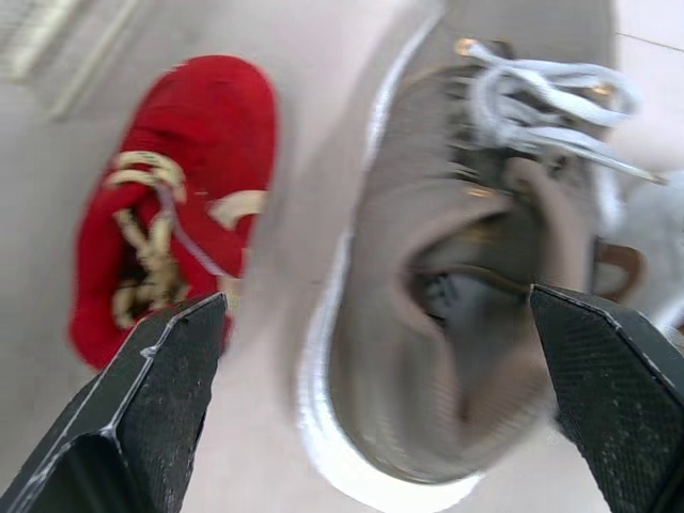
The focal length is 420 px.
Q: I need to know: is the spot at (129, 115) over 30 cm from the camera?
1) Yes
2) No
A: 2)
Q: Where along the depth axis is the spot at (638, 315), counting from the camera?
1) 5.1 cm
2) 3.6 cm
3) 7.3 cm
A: 3)
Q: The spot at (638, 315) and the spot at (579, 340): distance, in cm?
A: 1.1 cm
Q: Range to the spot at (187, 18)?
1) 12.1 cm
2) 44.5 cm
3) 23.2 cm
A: 3)
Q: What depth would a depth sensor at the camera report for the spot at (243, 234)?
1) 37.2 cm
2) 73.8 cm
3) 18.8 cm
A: 3)
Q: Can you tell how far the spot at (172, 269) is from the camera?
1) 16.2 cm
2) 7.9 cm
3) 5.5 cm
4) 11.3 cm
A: 1)
